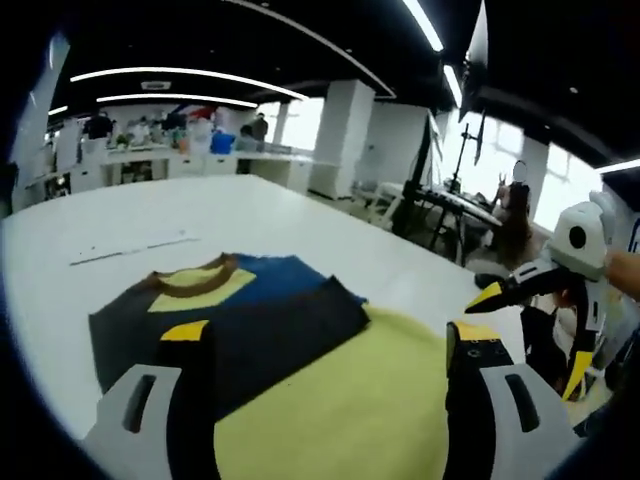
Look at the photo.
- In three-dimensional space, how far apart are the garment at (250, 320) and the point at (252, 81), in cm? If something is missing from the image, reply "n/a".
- roughly 556.2 cm
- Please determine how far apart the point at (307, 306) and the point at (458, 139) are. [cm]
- roughly 470.2 cm
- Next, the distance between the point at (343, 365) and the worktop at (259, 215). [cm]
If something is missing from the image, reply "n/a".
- roughly 41.5 cm
